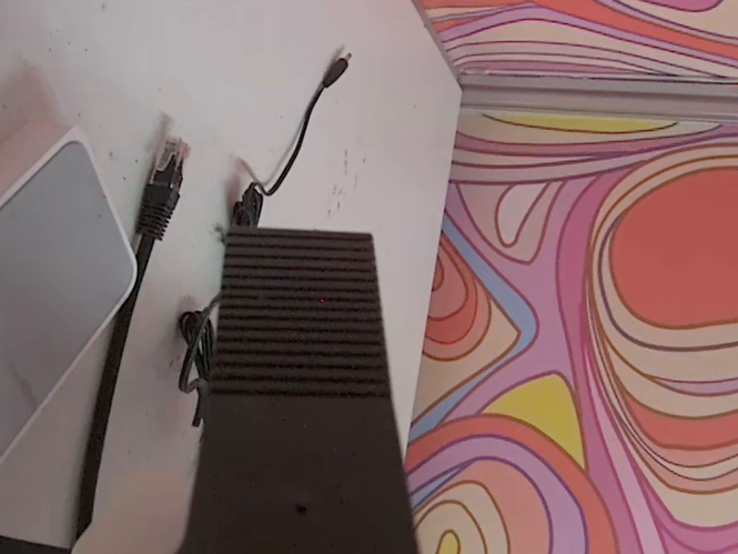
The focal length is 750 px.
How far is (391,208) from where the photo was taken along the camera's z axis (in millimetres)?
667

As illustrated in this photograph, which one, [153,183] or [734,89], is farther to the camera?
[734,89]

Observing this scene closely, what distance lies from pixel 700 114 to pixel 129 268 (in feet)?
2.346

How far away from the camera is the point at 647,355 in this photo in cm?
81.7

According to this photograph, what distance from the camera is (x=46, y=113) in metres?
0.266

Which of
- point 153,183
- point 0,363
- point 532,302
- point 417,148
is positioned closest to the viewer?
point 0,363

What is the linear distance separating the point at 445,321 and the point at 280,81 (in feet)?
1.625

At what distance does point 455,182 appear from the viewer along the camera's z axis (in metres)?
0.906

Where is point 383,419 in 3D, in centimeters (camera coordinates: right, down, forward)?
(0.1, 1.5, 8.6)

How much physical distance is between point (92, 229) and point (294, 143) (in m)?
0.217

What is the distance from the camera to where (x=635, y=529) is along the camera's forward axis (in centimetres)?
79.8

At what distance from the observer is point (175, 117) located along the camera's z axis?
34.4cm

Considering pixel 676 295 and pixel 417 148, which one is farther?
pixel 676 295

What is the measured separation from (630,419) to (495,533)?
18.5 centimetres

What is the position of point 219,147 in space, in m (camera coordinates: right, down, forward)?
(-0.080, -0.064, 0.382)

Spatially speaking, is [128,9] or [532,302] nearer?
[128,9]

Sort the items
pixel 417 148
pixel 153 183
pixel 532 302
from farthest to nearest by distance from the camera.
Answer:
pixel 532 302, pixel 417 148, pixel 153 183

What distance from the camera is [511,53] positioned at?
829mm

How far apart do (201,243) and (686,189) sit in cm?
61.9

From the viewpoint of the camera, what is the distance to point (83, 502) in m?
0.312

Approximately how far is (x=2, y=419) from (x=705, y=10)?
2.189 feet

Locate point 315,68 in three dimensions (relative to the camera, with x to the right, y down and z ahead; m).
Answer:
(-0.037, -0.127, 0.482)

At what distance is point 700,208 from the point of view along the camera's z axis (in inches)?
32.39
